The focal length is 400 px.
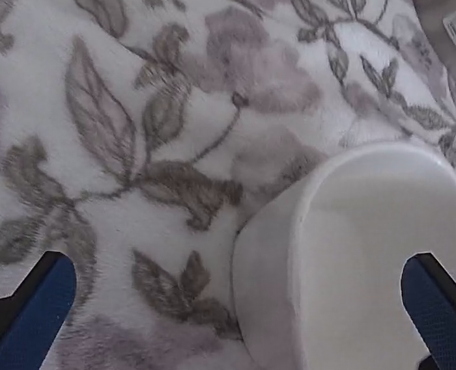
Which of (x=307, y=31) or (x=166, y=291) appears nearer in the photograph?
(x=166, y=291)

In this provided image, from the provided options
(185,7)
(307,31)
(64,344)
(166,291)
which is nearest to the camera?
(64,344)

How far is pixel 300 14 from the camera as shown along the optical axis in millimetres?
218

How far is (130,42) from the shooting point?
0.16 meters

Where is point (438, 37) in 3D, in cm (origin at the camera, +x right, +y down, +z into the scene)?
(17.3, -11.8, 27.9)

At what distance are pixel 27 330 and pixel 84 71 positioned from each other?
0.357 ft

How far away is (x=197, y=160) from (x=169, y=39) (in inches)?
2.25

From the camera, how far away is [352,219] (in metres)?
0.20

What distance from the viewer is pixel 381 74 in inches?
9.49

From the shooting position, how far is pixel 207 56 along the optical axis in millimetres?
178

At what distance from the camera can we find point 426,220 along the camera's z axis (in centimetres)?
16.9

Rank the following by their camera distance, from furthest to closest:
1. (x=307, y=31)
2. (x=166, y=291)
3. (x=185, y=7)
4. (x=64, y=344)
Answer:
(x=307, y=31) > (x=185, y=7) > (x=166, y=291) > (x=64, y=344)

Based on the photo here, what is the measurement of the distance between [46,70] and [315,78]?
0.450 feet

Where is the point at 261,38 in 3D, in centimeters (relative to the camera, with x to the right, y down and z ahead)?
(1.7, -7.5, 19.3)

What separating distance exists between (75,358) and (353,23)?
0.804 ft

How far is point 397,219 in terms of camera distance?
0.18m

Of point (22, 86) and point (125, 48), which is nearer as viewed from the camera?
point (22, 86)

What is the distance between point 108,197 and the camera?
15.1cm

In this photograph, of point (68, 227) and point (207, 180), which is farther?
point (207, 180)

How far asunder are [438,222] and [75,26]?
0.18 meters

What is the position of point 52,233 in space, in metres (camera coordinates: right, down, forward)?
(-0.065, 0.019, 0.138)

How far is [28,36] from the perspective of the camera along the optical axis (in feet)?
0.47

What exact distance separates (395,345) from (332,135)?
0.370 feet
